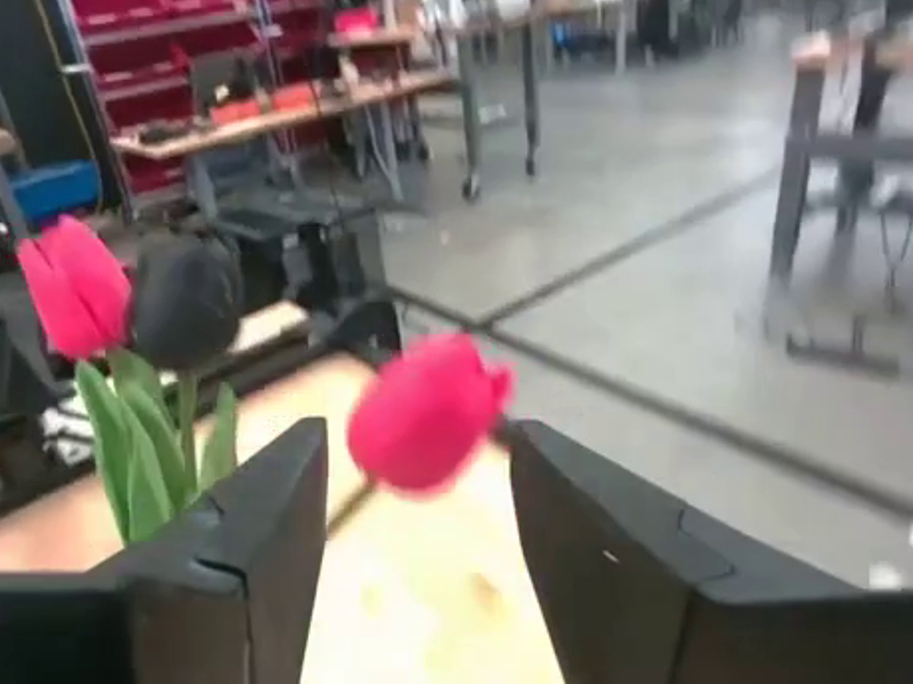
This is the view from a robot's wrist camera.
[request] If you had to nudge the black tulip at x=185, y=299 out of the gripper's reach, which direction, left or right, in the camera frame would you nudge it?
1) left
2) right
[reply] 1) left
[request] Would cropping away the left half of this picture keep the red tulip at x=74, y=275 in view?
1) yes
2) no
[reply] 2) no
[request] Cropping slivers off the image's lower edge, which object is lost sooner, the long leaf at x=102, y=402 or the black tulip at x=185, y=299?
1) the black tulip
2) the long leaf
[reply] 2) the long leaf
